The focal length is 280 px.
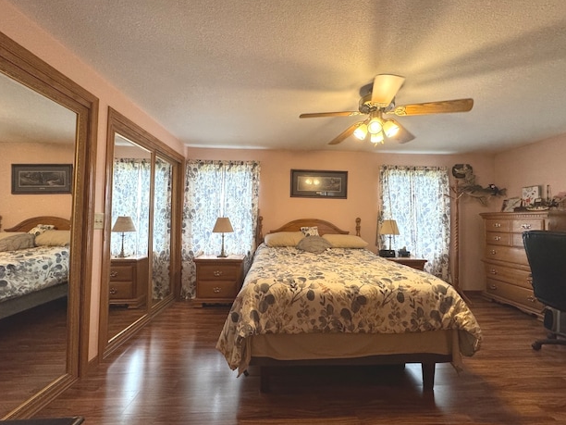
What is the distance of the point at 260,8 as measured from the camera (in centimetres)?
151

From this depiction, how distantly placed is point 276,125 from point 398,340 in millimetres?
2532

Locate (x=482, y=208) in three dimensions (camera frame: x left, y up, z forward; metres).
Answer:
(-3.30, 0.06, 4.57)

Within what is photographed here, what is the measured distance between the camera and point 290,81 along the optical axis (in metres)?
2.26

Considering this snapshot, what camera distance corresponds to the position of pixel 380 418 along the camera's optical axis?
5.65 ft

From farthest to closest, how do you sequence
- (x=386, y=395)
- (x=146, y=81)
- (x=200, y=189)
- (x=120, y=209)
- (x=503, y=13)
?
(x=200, y=189) > (x=120, y=209) > (x=146, y=81) > (x=386, y=395) > (x=503, y=13)

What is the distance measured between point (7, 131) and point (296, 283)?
1.98 meters

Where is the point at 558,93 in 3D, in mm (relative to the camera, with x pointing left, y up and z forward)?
(-2410, 1037, 2404)

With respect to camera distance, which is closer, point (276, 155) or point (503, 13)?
point (503, 13)

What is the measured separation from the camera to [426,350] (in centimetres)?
196

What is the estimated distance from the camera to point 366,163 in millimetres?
4538

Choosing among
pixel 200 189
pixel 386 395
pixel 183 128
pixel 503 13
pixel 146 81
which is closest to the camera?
pixel 503 13

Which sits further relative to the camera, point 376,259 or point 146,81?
point 376,259

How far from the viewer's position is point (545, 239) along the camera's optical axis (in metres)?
2.49

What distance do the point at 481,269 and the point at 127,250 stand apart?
5.18 meters

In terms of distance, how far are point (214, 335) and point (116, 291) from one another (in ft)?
3.55

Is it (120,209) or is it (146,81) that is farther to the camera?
(120,209)

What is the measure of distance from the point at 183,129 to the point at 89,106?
145 centimetres

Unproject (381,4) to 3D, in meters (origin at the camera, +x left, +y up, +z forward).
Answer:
(-0.52, 1.09, 1.45)

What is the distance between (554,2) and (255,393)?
9.48 feet

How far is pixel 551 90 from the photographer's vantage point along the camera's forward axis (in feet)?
7.68

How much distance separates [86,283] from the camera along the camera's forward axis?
2.12m

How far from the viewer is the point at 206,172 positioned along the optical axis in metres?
4.35
